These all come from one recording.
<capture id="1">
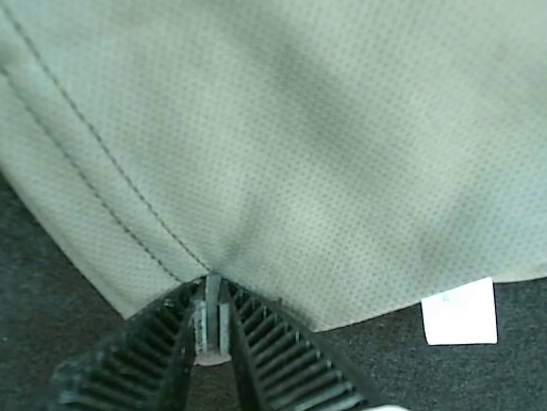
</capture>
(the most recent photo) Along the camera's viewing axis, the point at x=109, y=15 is 13 cm out.
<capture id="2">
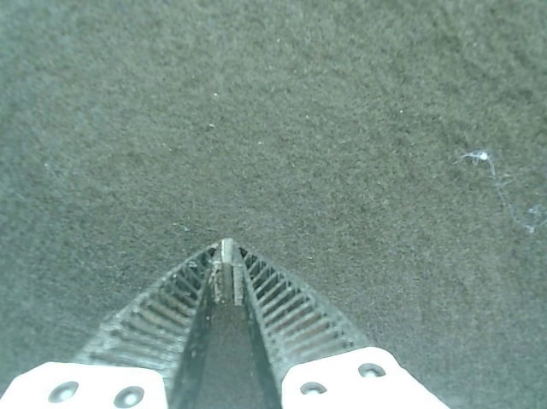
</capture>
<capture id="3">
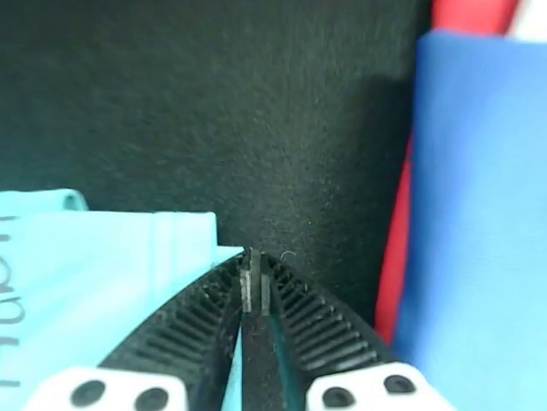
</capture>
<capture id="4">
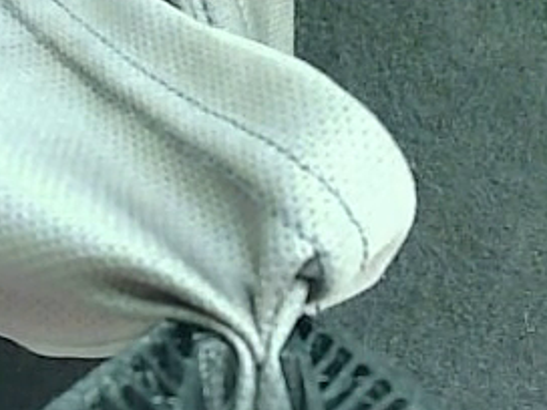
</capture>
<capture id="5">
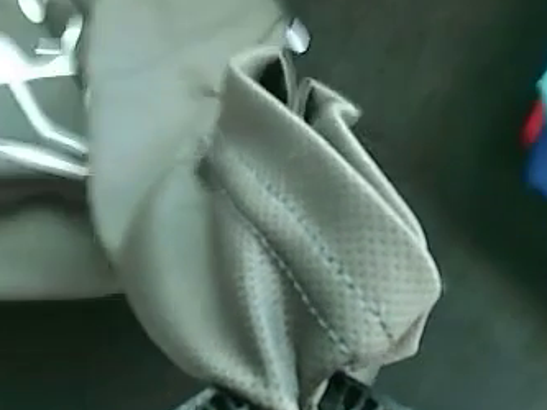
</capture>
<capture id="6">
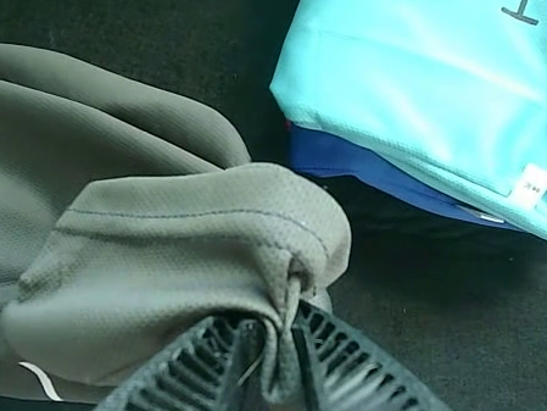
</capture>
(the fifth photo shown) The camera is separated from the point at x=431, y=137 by 33 cm.
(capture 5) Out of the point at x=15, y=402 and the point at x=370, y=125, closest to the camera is the point at x=15, y=402.
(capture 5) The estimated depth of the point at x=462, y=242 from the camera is 32 cm.
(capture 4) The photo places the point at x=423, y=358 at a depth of 23 cm.
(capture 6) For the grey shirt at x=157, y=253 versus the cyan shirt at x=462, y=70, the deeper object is the cyan shirt.
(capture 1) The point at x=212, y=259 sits 15 cm from the camera.
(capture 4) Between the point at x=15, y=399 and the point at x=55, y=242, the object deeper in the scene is the point at x=15, y=399.
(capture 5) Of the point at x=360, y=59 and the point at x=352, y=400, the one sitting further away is the point at x=360, y=59.
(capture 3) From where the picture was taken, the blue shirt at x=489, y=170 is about 10 cm away.
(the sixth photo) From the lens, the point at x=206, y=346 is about 11 cm away.
